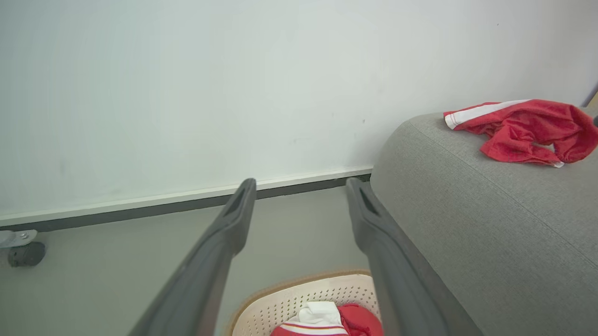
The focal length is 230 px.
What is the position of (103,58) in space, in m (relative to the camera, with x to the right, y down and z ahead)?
(-0.365, -0.222, 0.393)

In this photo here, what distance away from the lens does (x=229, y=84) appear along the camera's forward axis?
494mm

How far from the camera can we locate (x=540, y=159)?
0.368m

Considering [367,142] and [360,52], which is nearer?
[360,52]

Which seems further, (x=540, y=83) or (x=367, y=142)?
(x=540, y=83)

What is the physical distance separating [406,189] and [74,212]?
81.9 centimetres

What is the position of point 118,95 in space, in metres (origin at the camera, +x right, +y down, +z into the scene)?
(-0.367, -0.167, 0.438)

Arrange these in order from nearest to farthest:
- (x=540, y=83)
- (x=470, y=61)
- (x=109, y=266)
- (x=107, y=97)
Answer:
(x=107, y=97), (x=109, y=266), (x=470, y=61), (x=540, y=83)

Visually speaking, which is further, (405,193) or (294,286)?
(405,193)

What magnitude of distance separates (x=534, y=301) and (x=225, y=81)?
66.7 cm

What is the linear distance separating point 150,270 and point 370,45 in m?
0.754

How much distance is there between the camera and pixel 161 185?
59.0 centimetres

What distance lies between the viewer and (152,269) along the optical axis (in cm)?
52.1

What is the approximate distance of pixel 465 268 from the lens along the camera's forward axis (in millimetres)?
404

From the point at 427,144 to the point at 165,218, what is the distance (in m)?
0.703

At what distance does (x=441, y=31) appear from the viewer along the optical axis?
1.875 feet

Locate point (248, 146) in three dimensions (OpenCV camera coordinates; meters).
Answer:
(-0.140, -0.084, 0.603)

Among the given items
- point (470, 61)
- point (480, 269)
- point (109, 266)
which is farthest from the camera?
point (470, 61)

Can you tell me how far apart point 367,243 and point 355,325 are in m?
0.419

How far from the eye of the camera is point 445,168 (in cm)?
44.0

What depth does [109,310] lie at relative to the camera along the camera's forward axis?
443 mm

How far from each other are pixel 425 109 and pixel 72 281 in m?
1.049

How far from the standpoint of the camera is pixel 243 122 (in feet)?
1.827
